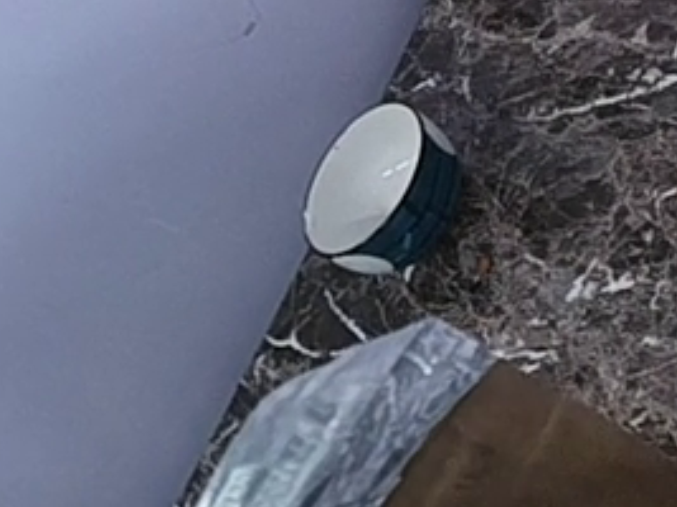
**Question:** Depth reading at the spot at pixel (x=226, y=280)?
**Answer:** About 72.0 cm.

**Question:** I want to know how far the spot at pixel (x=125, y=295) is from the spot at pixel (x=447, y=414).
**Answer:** ~60.5 cm

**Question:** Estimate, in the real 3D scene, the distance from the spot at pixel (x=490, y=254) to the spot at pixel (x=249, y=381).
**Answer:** The distance is about 24.7 cm.

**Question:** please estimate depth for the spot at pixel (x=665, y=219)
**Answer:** Around 44.5 cm.

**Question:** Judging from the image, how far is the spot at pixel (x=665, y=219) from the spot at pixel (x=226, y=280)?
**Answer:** That's roughly 38.7 cm.

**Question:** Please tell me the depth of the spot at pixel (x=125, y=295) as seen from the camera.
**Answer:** That's 67.8 cm.

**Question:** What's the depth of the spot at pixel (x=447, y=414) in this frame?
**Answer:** Close to 10.1 cm.

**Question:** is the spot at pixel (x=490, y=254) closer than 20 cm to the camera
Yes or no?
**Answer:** no

